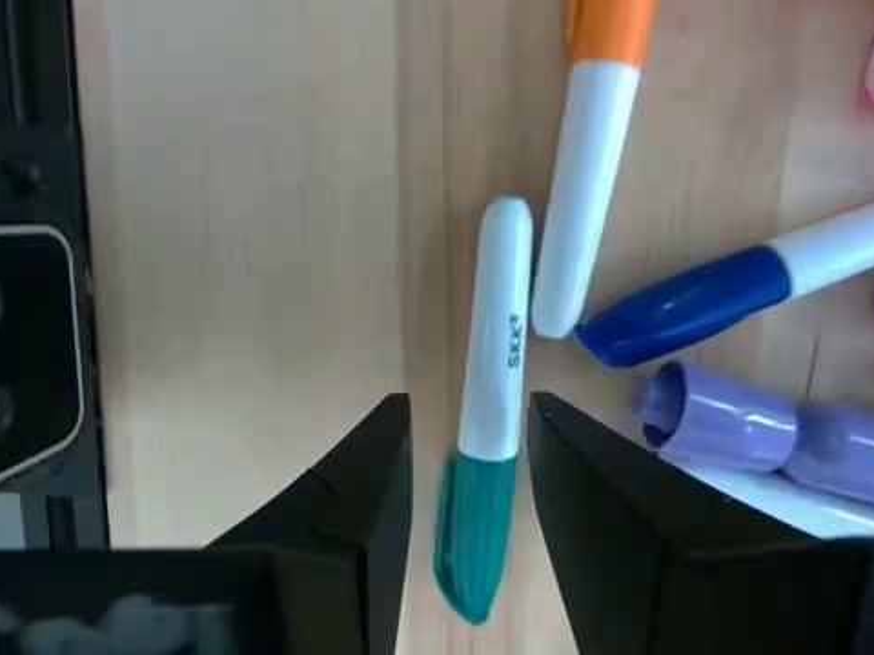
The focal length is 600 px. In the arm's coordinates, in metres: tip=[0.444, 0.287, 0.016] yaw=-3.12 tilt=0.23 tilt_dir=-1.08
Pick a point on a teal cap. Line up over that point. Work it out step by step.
Teal cap: pixel (477, 528)
Spot straight below the gripper: (483, 417)
Offset right in the picture: about 0.000 m
Offset up in the picture: about -0.023 m
Picture right, in the arm's axes = (cos(yaw), sin(yaw)) = (cos(-3.12), sin(-3.12)) = (-1.000, -0.022)
Picture up, in the arm's axes = (-sin(yaw), cos(yaw)) = (0.022, -1.000)
Move = offset right * picture right + offset up * picture up = 0.000 * (-1.000, -0.022) + (-0.023) * (0.022, -1.000) = (-0.001, 0.023) m
Goal = tip + move = (0.444, 0.287) + (-0.001, 0.023) = (0.443, 0.310) m
Distance to move = sqrt((-0.001)^2 + 0.023^2) = 0.023 m
Lined up already (within 0.02 m)? 0.023 >= 0.02, so no
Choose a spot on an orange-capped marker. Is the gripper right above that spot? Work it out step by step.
Orange-capped marker: pixel (583, 166)
Spot straight below the gripper: (483, 417)
Offset right in the picture: about 0.017 m
Offset up in the picture: about 0.047 m
Picture right, in the arm's axes = (cos(yaw), sin(yaw)) = (cos(-3.12), sin(-3.12)) = (-1.000, -0.022)
Picture up, in the arm's axes = (-sin(yaw), cos(yaw)) = (0.022, -1.000)
Move = offset right * picture right + offset up * picture up = 0.017 * (-1.000, -0.022) + 0.047 * (0.022, -1.000) = (-0.016, -0.047) m
Goal = tip + move = (0.444, 0.287) + (-0.016, -0.047) = (0.428, 0.240) m
Distance to move = sqrt((-0.016)^2 + (-0.047)^2) = 0.050 m
Lined up (within 0.02 m)? 0.050 >= 0.02, so no
